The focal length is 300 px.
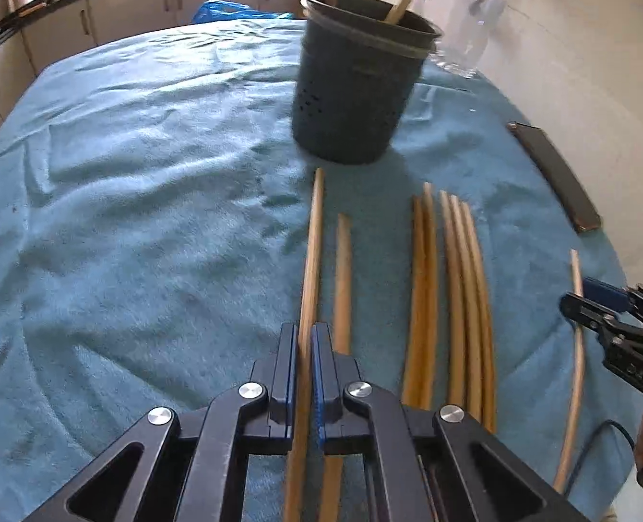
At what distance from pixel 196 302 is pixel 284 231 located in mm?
59

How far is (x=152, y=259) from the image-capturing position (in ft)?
0.44

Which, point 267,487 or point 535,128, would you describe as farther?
point 535,128

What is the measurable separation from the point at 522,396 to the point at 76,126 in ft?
1.28

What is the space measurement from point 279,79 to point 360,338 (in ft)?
0.75

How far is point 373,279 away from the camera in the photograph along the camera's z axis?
153 mm

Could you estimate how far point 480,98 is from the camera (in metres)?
0.31

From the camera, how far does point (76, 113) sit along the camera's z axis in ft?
0.58

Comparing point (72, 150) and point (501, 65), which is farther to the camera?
point (501, 65)

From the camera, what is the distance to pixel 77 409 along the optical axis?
89mm

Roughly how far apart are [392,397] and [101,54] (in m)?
0.47

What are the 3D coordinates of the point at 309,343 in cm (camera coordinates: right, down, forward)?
(-0.5, 3.6, 12.5)

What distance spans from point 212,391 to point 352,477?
0.241 ft

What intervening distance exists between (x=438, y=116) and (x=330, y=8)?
0.612 ft

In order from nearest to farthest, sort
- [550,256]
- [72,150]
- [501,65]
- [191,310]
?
[191,310]
[72,150]
[550,256]
[501,65]

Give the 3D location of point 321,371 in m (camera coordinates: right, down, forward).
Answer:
(0.000, 0.034, 0.086)

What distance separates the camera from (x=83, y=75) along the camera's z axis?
210 mm

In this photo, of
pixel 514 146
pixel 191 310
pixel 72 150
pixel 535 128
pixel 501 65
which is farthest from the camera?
pixel 501 65

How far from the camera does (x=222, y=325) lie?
0.417 ft

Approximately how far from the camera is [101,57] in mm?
233

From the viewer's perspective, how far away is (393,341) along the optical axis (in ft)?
0.46

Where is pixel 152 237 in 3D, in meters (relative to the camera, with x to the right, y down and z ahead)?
(-0.090, -0.012, 0.139)
